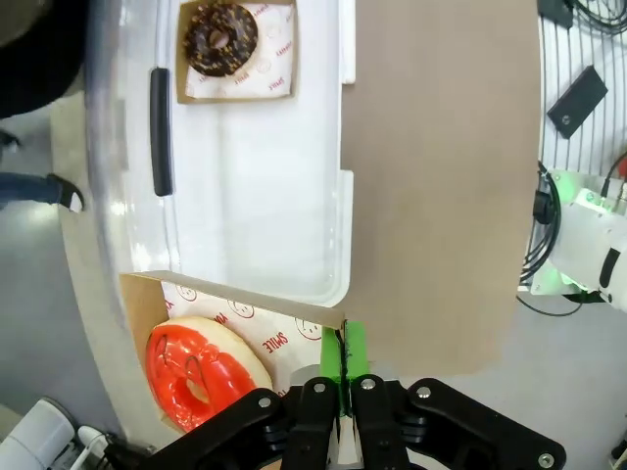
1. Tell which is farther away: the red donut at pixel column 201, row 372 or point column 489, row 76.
point column 489, row 76
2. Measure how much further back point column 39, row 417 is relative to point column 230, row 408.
171.1 centimetres
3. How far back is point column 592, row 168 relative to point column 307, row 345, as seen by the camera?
35.0 centimetres
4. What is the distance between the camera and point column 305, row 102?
39.2 centimetres
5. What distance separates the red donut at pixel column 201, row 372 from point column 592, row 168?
70.1 centimetres
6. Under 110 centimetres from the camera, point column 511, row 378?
no
